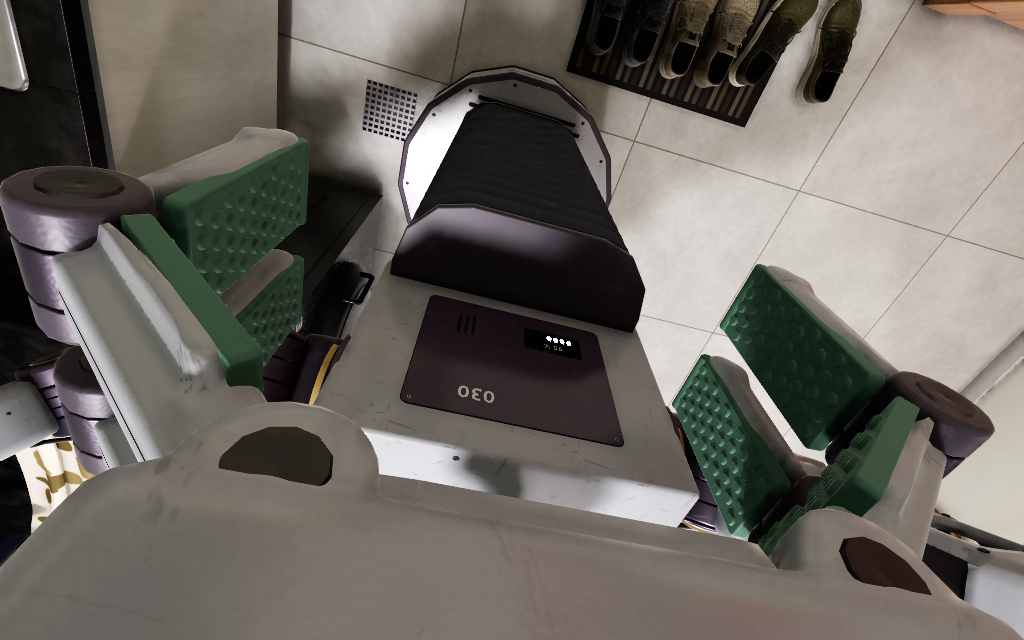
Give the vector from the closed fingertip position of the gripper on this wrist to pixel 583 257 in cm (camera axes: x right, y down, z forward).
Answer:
(8.3, -6.7, 44.2)

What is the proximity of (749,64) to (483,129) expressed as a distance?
866 mm

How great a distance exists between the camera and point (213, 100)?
1.029m

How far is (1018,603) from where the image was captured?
0.249 m

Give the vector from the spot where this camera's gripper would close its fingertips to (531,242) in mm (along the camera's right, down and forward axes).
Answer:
(21, -83, 432)

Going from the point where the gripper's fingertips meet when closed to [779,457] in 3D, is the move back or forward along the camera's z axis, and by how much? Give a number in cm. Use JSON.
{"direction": "back", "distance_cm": 2.0}

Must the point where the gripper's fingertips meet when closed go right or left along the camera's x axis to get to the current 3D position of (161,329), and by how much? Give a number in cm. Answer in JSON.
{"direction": "left", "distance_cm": 3.9}

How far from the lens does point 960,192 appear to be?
1582 mm

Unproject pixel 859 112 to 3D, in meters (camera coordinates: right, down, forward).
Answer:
(1.054, -0.630, 1.452)

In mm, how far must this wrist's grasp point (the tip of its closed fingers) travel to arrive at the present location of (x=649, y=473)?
348

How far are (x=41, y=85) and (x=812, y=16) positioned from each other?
1665mm

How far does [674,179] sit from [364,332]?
1364mm

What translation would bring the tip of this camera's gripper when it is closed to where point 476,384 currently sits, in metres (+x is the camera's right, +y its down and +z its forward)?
(-0.036, 0.069, 0.328)

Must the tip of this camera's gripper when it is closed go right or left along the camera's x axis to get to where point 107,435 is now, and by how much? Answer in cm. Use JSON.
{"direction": "left", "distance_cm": 6.5}

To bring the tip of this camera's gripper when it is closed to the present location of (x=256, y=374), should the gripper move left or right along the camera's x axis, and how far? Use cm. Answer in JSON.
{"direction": "left", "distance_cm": 2.9}

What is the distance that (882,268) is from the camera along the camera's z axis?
68.19 inches

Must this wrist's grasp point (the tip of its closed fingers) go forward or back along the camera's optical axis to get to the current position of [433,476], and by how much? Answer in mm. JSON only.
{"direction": "forward", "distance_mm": 277}

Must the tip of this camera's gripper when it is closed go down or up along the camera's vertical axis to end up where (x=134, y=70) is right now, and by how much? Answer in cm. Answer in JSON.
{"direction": "up", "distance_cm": 40.3}

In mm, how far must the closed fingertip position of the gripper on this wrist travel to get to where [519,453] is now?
297

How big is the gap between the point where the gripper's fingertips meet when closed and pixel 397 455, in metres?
0.304
